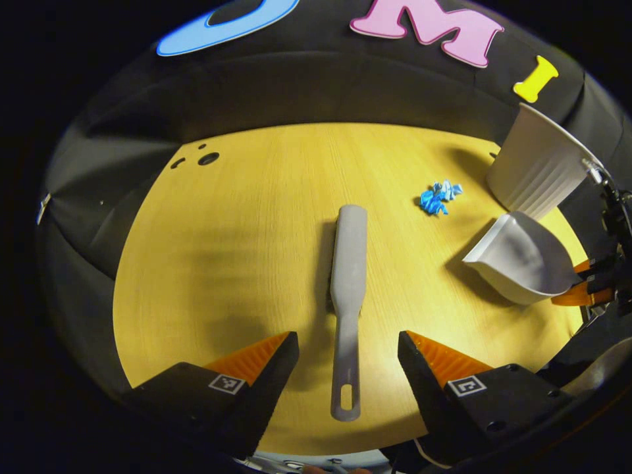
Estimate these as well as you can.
Is the spot at pixel column 235, row 108 located more distant from the camera compared to the dustpan at column 519, row 257?
Answer:
Yes.
So which is further, the paper at column 440, row 197 or the yellow desktop at column 239, row 264?
Answer:
The paper.
Is it the spot at pixel column 243, row 265 or the small grey broom at column 348, row 276 that's farther from the camera?
Answer:
The spot at pixel column 243, row 265.
How far back is the spot at pixel column 361, row 83 relative to the spot at pixel column 328, row 247, as seen by the camera? Give it in cm.
Answer:
5.7cm.
